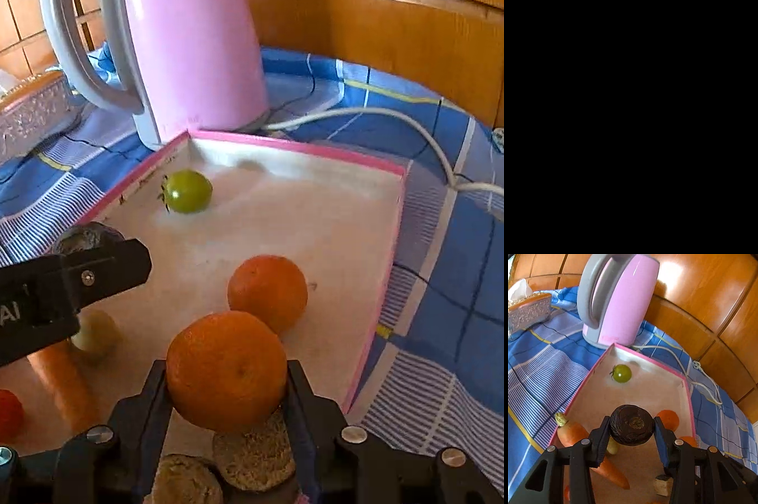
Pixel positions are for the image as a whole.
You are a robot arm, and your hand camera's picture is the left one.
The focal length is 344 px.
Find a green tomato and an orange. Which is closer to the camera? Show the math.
Green tomato: pixel (187, 190), depth ≈ 22.3 cm
Orange: pixel (228, 370), depth ≈ 9.4 cm
Comparison: 9.4 < 22.3
Closer to the camera: orange
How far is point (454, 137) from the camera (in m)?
0.268
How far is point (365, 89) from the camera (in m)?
0.331
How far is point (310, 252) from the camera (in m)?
0.200
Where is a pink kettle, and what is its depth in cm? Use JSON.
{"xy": [187, 27], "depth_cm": 22.0}
